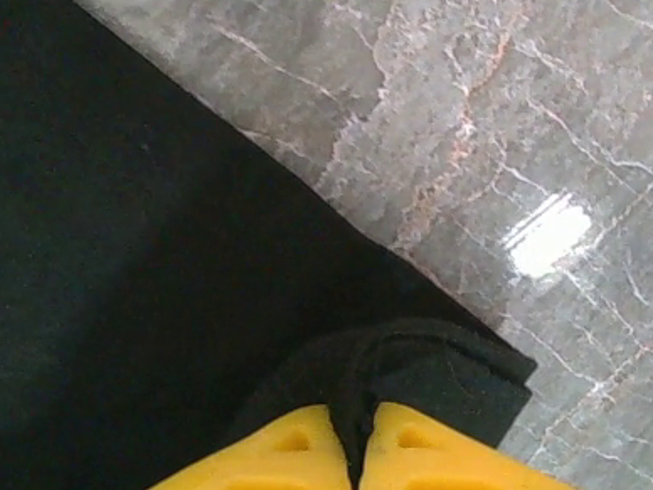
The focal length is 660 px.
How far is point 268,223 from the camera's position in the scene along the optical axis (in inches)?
5.56

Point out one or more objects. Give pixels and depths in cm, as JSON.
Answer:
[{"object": "glossy tabletop", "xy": [551, 239], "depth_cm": 15.1}]

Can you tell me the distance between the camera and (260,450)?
0.08 meters

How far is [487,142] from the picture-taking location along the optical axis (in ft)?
0.46

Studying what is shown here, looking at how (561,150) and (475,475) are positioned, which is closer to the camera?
(475,475)

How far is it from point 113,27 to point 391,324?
0.08 m

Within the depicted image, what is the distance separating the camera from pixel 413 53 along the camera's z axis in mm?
132

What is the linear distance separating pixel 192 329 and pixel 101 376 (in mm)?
22

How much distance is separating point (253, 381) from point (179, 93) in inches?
2.62

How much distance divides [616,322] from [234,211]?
97 mm

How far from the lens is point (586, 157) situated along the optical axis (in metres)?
0.14

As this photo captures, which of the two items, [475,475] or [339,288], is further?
[339,288]

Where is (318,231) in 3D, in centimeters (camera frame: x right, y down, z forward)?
(-0.1, -0.3, 14.2)

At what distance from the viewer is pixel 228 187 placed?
0.14 m

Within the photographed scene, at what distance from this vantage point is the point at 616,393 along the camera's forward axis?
16.9cm

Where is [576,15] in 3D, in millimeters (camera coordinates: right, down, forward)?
(53, -48, 133)

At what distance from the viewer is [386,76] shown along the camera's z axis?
0.13 metres

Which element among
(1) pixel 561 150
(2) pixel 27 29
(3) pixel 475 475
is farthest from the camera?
(1) pixel 561 150
